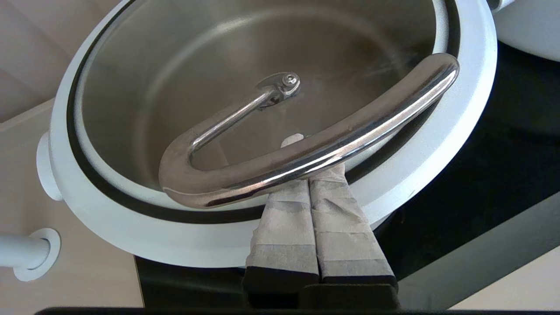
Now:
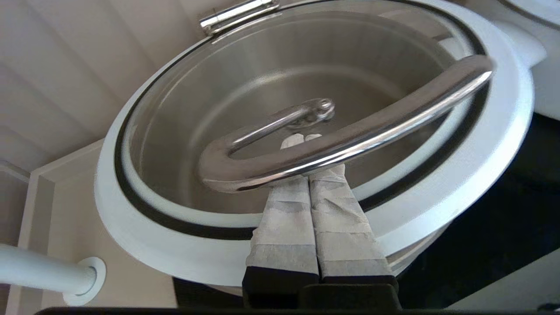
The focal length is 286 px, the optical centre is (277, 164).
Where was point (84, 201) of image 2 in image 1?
[34, 169]
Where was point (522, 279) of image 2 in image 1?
[505, 231]
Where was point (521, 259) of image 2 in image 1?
[505, 211]
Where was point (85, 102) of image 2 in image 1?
[21, 55]
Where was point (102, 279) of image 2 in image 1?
[56, 250]
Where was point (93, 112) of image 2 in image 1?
[34, 67]
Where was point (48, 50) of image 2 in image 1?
out of view
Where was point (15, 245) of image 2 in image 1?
out of view
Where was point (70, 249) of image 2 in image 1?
[20, 222]
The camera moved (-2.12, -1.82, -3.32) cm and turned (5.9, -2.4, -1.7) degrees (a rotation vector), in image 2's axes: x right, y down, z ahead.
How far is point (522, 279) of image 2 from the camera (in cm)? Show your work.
Same point in image 1: (505, 231)
Lens distortion: small
Without the rotation = (505, 231) rotated by (-5.9, 2.4, 1.7) degrees = (530, 274)
Shift in x = 530 - 522 = 8 px, too small to triangulate
Depth ≈ 27.0 cm
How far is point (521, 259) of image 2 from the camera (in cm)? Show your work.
Same point in image 1: (505, 211)
Lens distortion: small
Without the rotation = (505, 211) rotated by (-5.9, 2.4, 1.7) degrees = (529, 252)
Shift in x = 529 - 521 = 8 px, too small to triangulate
Depth ≈ 27.9 cm
